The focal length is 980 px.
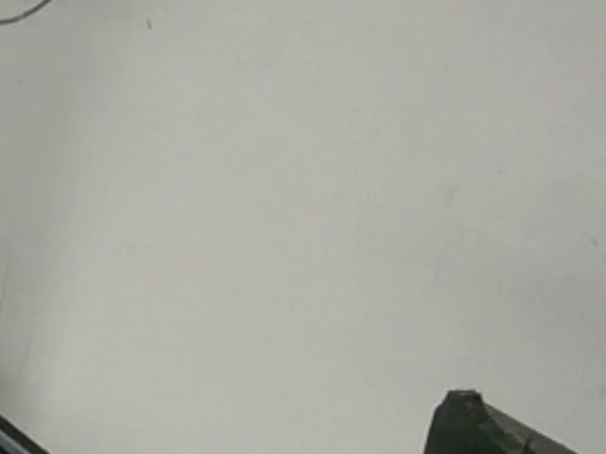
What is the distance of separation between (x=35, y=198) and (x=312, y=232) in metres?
0.238

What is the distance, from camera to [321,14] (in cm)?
49.3

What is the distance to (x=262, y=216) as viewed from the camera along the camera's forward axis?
19.93 inches

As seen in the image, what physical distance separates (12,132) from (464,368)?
1.233ft

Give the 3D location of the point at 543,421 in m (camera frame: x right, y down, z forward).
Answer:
(0.093, 0.077, 0.403)

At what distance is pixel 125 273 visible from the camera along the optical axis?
0.572 metres

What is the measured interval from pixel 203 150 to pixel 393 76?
0.407 ft

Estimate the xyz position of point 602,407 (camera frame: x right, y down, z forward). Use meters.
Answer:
(0.111, 0.069, 0.389)

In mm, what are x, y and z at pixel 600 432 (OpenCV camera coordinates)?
(110, 79, 389)

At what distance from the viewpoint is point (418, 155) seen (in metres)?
0.452

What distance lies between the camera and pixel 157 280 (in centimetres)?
55.2

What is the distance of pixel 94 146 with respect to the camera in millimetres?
600

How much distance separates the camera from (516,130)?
1.387 ft

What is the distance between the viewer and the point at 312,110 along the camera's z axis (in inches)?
19.38

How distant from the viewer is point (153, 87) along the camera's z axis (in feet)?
1.865
